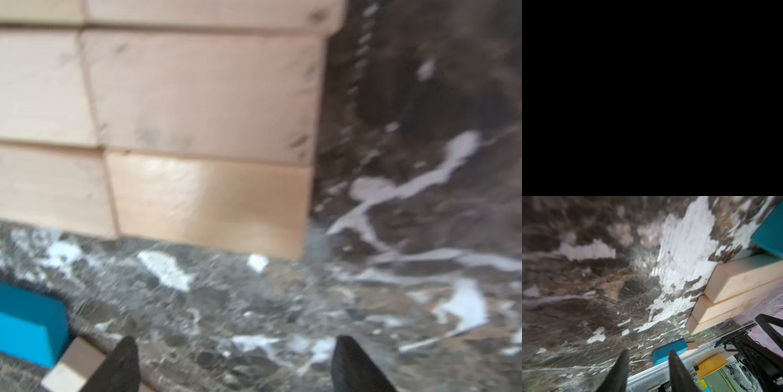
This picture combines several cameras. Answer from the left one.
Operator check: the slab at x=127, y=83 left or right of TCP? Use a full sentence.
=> From the hand's current position, the slab at x=127, y=83 is to the left.
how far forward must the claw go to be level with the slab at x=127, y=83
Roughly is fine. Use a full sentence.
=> Only counting the approach direction, the slab at x=127, y=83 is forward of the fingertip plane by 0.02 meters.
